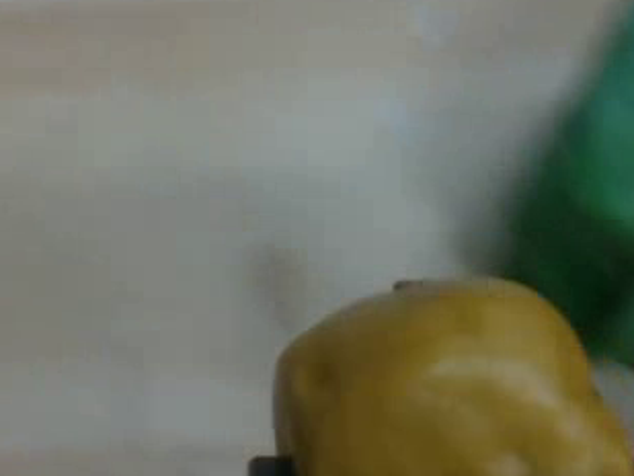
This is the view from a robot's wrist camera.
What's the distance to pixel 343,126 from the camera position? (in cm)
32.6 centimetres

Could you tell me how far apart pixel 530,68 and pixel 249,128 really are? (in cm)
7.5 centimetres

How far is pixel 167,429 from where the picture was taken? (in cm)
30.0 centimetres

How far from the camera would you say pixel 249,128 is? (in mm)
325 millimetres

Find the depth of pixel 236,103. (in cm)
32.8 centimetres

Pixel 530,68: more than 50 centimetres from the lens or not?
nope

